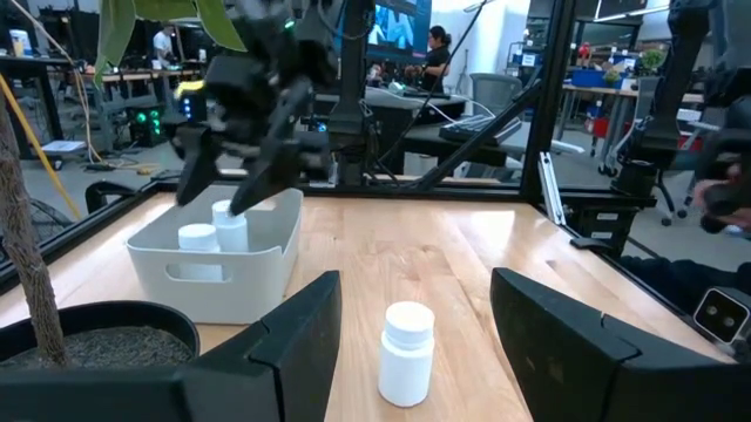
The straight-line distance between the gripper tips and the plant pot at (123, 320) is 0.23 meters.
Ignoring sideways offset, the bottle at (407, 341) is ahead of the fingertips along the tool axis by 0.13 meters.
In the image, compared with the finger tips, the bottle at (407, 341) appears lower.
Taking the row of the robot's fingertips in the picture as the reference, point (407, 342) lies below it.
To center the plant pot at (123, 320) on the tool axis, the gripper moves 0.18 meters to the left and 0.10 meters down.
